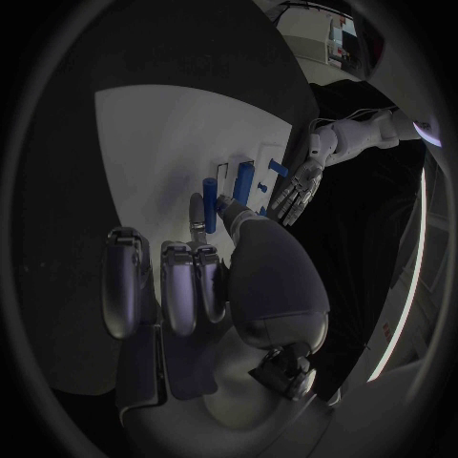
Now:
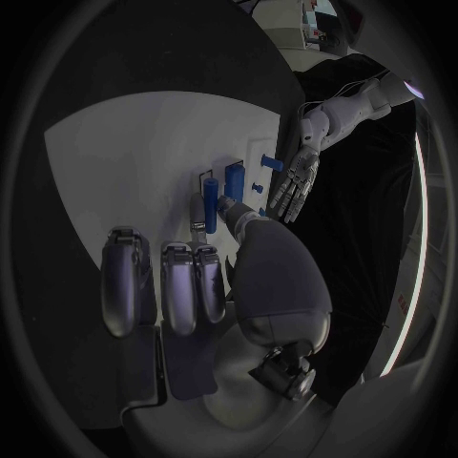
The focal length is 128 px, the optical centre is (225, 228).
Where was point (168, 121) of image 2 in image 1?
[199, 115]
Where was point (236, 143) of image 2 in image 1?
[249, 144]
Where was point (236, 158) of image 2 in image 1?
[248, 158]
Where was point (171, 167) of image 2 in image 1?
[195, 154]
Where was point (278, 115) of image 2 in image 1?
[289, 126]
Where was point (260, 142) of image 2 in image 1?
[270, 147]
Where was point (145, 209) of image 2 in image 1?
[169, 184]
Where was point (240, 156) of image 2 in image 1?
[252, 156]
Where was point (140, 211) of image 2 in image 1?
[165, 184]
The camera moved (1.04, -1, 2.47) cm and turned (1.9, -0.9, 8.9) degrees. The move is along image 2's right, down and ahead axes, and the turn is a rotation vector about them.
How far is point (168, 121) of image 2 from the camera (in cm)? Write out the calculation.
In image 1: (199, 115)
Lens distortion: too large to triangulate
Depth ~ 9.0 cm
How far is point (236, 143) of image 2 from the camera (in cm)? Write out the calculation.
In image 1: (249, 144)
Lens distortion: too large to triangulate
Depth ~ 17.0 cm
